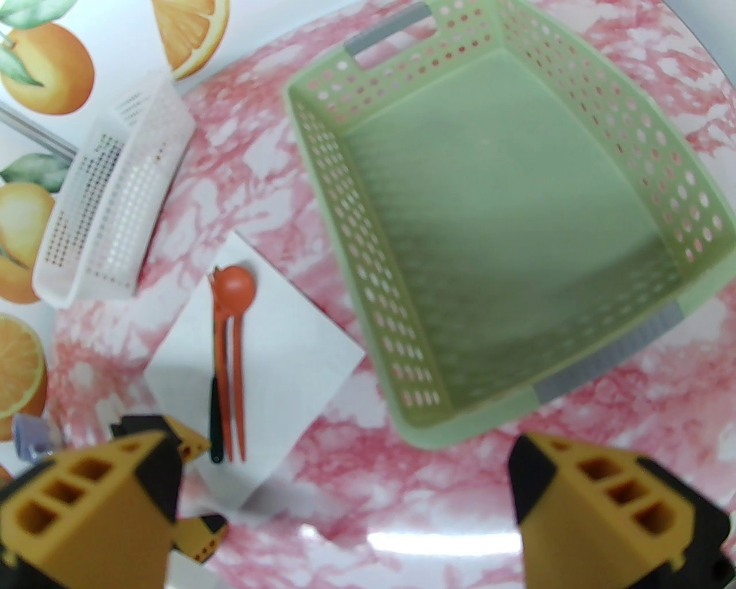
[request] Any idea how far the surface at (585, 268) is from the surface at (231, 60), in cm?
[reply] 60.4 cm
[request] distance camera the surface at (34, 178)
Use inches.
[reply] 25.0 in
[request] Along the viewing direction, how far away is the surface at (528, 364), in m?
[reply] 0.217 m
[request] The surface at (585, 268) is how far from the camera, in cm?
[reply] 21.4 cm
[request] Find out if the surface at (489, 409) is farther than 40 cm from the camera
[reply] No
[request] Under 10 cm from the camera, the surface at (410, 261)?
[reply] No
